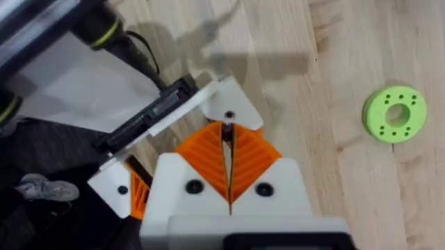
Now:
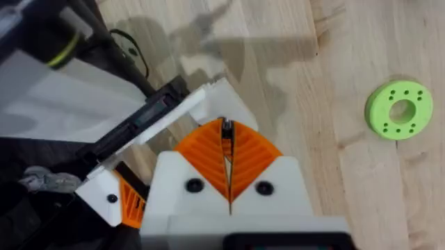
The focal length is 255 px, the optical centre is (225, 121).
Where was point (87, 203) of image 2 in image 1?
[98, 192]
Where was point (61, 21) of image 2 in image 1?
[105, 8]
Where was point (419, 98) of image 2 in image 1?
[413, 103]
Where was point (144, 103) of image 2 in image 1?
[158, 96]
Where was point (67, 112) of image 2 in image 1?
[92, 95]
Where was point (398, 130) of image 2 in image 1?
[394, 133]
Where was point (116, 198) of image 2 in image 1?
[126, 190]
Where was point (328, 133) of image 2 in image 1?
[327, 136]
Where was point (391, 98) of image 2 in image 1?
[386, 102]
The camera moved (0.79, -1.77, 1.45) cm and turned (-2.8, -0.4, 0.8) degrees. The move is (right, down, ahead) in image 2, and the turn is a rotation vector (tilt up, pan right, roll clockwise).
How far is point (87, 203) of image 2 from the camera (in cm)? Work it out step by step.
Same point in image 1: (98, 192)
Lens distortion: small
Without the rotation = (98, 192) rotated by (2.8, 0.4, -0.8) degrees = (103, 180)
Disparity in y = 180 - 203 = -23 px
Pixels from centre = 180 - 121 = 59 px
Depth = (focal length · move down - pixels from centre · move ahead) / disparity = (255 · (-1.77) - 59 · 1.45) / (-23) = (-451.35 - 85.55) / (-23) = -536.9 / (-23) = 23.3 cm
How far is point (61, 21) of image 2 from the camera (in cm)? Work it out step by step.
Same point in image 1: (105, 8)
Lens distortion: small
Without the rotation = (105, 8) rotated by (2.8, 0.4, -0.8) degrees = (103, -5)
Disparity in x = 103 - 61 = 42 px
Pixels from centre = 103 - 225 = -122 px
Depth = (focal length · move right - pixels from centre · move ahead) / disparity = (255 · 0.79 - (-122) · 1.45) / 42 = (201.45 - (-176.9)) / 42 = 378.35 / 42 = 9.0 cm
